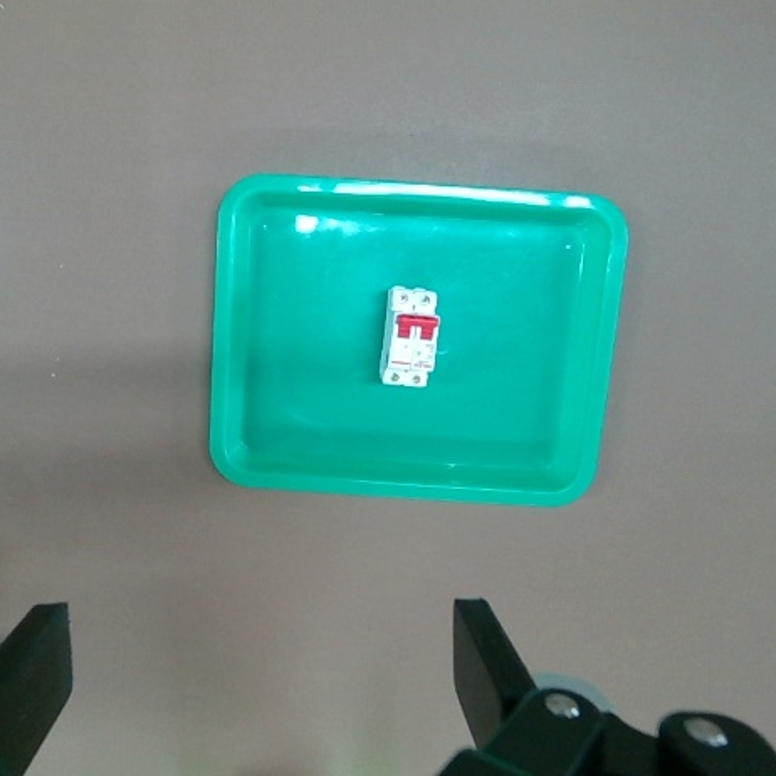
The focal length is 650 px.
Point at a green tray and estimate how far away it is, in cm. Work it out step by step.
Pixel: (267, 390)
Endpoints: (212, 328), (611, 353)
Apparent span = sqrt((611 - 212)^2 + (353 - 328)^2) = 400 px
Physical span: about 33.2 cm
Distance from the camera = focal length * physical span / apparent span = 650 * 33.2 / 400 = 54.0 cm
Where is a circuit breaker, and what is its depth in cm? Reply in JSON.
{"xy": [414, 338], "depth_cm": 50.2}
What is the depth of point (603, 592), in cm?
59.8
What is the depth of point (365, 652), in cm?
61.6
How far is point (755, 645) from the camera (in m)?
0.602
